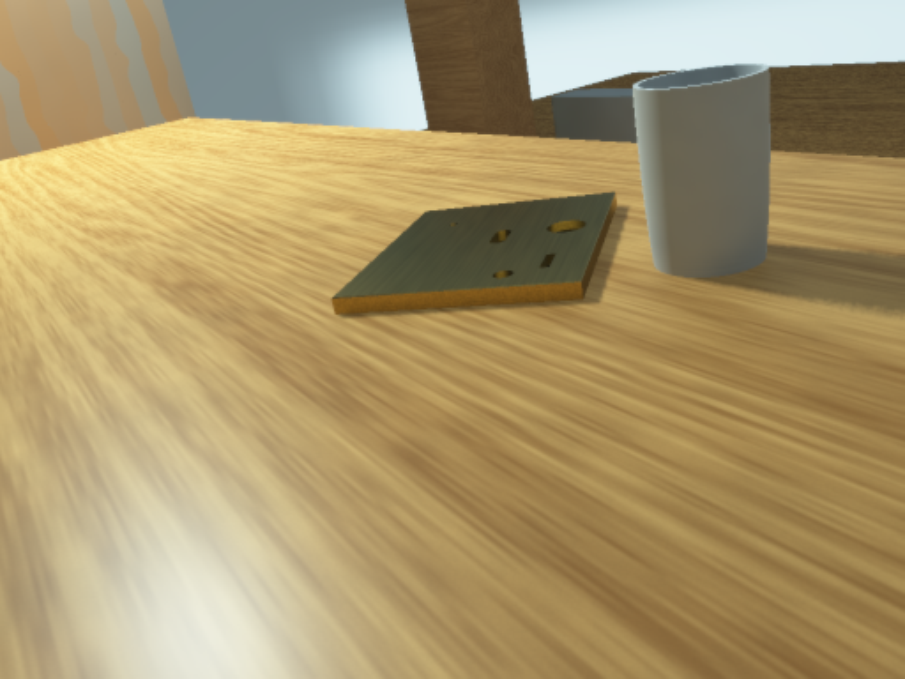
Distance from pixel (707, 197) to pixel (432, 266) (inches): 5.2 inches
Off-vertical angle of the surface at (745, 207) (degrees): 3 deg
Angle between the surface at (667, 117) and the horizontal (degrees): 90 deg
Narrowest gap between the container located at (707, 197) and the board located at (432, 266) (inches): 1.0 inches
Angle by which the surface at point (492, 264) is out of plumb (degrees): 89 deg
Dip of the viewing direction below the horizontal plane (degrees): 22 deg
